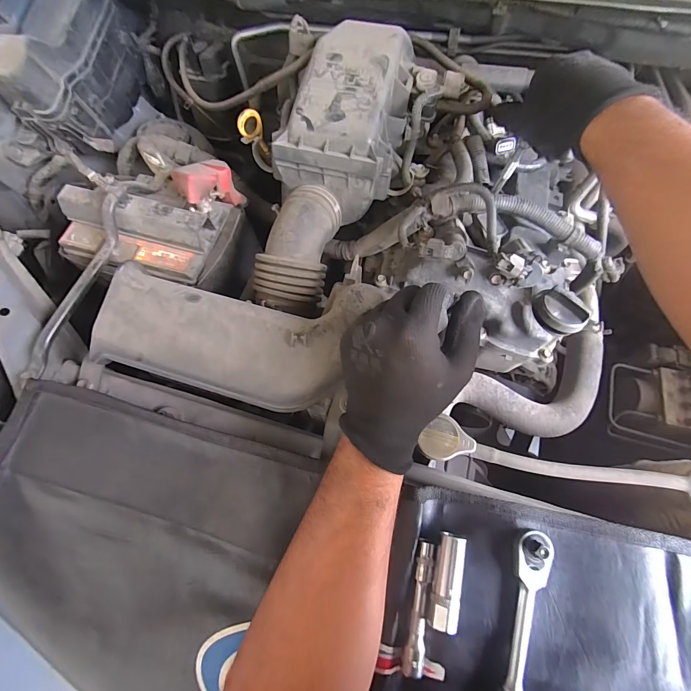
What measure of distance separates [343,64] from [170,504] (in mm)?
494

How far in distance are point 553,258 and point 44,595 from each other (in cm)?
62.8

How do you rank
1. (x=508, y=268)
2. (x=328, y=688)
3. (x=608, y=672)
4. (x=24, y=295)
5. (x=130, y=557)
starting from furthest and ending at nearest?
(x=24, y=295), (x=508, y=268), (x=130, y=557), (x=608, y=672), (x=328, y=688)

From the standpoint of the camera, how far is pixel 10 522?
319mm

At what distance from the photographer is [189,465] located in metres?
0.329

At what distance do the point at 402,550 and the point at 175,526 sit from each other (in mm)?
203

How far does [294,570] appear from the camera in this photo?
0.819 ft

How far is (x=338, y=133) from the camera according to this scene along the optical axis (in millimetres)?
384

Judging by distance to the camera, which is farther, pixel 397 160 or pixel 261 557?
pixel 397 160

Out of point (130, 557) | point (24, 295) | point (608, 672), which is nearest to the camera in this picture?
point (608, 672)

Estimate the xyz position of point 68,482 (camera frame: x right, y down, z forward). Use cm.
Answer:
(-25.6, 12.6, 32.4)

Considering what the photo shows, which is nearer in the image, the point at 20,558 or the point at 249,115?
the point at 20,558

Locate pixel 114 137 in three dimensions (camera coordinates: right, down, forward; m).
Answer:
(-0.416, -0.375, 0.629)

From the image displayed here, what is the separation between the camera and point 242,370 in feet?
1.051

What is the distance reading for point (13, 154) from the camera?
0.533 meters

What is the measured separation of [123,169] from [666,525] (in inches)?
33.39

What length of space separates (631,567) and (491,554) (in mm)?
104

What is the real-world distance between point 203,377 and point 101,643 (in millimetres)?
234

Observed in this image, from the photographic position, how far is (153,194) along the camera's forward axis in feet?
1.524

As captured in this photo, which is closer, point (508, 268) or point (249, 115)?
point (508, 268)

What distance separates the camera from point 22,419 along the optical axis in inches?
13.52

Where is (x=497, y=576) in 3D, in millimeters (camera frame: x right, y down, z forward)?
(123, 187, 284)

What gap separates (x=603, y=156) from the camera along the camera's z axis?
0.277 metres
